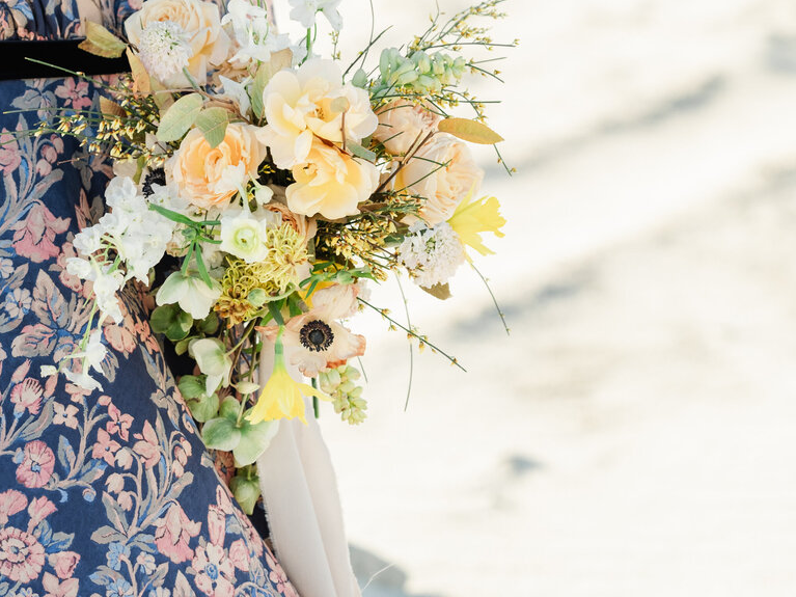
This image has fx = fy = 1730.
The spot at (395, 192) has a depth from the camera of 152 cm.
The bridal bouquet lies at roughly 151 cm from the camera.
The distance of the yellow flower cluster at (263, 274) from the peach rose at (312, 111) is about 15 cm.
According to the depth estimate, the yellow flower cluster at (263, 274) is 147 cm from the camera.
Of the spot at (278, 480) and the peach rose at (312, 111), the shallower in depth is the peach rose at (312, 111).
